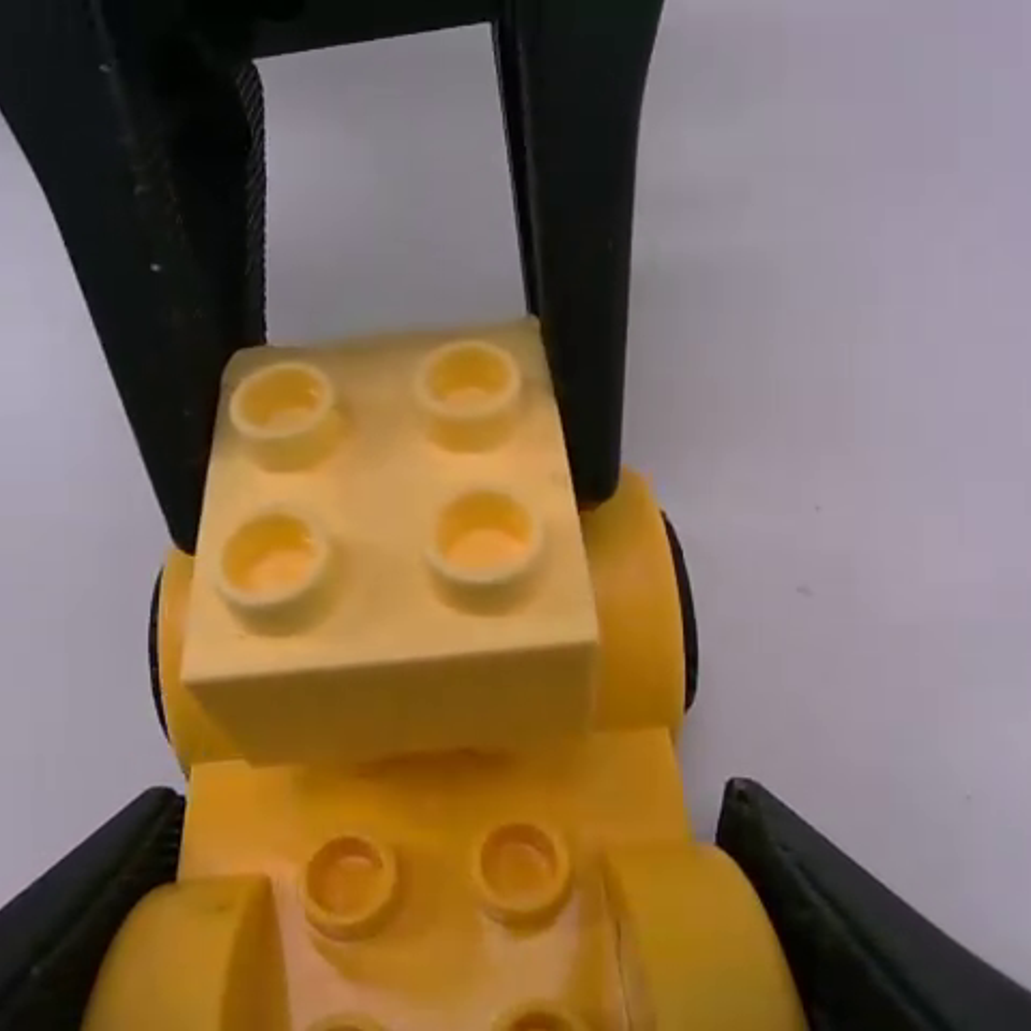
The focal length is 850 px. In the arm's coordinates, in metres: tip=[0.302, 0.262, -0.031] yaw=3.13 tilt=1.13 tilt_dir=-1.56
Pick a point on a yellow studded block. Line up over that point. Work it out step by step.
Yellow studded block: pixel (391, 600)
Spot straight below the gripper: (451, 834)
Gap right in the picture ≈ -0.002 m
Gap up in the picture ≈ 0.006 m
Picture right, in the arm's axes = (cos(yaw), sin(yaw)) = (cos(3.13), sin(3.13)) = (-1.000, 0.012)
Picture up, in the arm's axes = (-sin(yaw), cos(yaw)) = (-0.012, -1.000)
Move = gap right × picture right + gap up × picture up = -0.002 × (-1.000, 0.012) + 0.006 × (-0.012, -1.000) = (0.002, -0.006) m
Target = tip + move = (0.302, 0.262) + (0.002, -0.006) = (0.304, 0.256) m
Length of the move = √(0.002² + (-0.006)²) = 0.006 m
Lined up before the move (within 0.02 m)? 0.006 < 0.02, so yes
